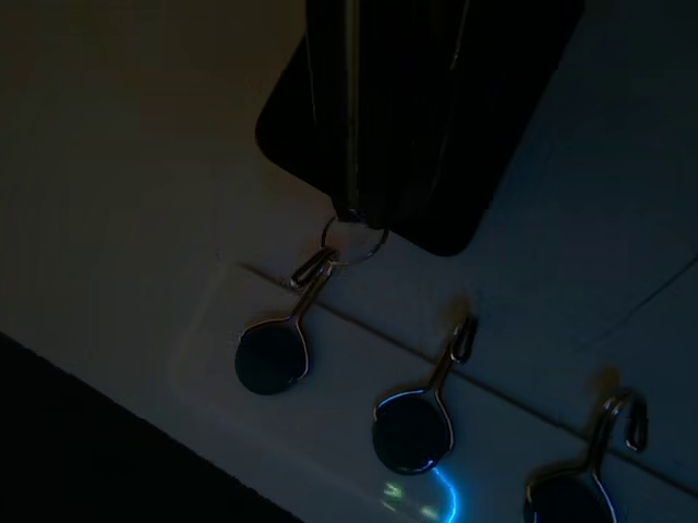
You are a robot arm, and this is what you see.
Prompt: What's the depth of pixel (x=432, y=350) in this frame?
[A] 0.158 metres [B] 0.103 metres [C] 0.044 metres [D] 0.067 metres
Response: A

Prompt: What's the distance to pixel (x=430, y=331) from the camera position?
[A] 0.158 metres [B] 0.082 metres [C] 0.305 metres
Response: A

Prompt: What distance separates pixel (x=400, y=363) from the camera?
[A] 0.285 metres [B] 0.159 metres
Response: B

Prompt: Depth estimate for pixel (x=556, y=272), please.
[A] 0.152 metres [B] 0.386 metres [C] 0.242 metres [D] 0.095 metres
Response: A

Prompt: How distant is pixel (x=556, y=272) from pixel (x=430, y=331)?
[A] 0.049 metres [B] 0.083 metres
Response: A

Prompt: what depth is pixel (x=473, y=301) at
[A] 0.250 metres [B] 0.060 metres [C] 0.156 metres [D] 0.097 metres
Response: C

